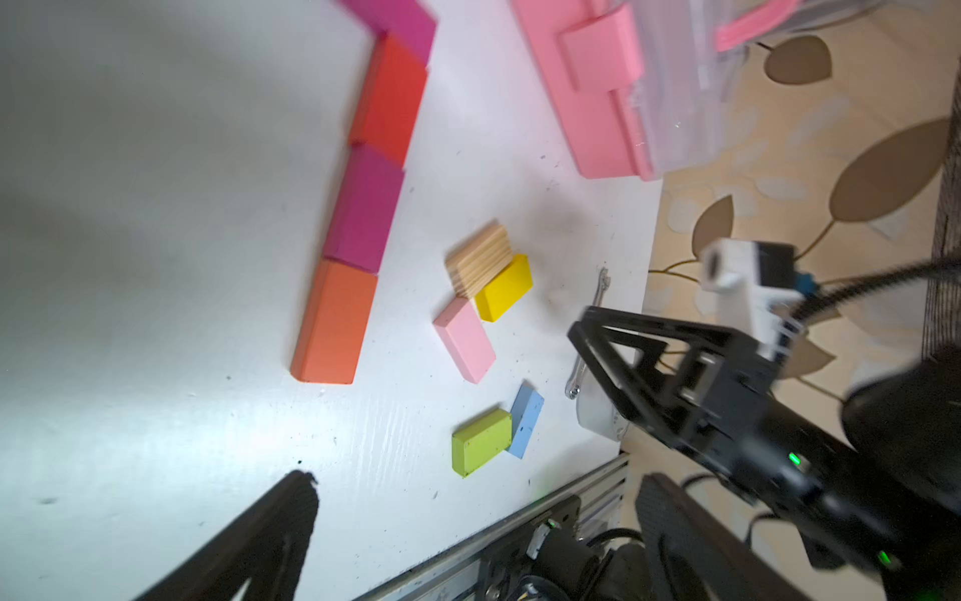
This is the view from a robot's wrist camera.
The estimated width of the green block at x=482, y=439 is 36 mm.
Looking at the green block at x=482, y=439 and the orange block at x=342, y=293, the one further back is the green block.
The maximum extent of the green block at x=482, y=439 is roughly 60 mm.
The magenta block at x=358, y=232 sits 181 mm from the camera.
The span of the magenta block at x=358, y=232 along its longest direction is 60 mm.
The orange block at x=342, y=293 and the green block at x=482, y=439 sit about 165 mm from each other.
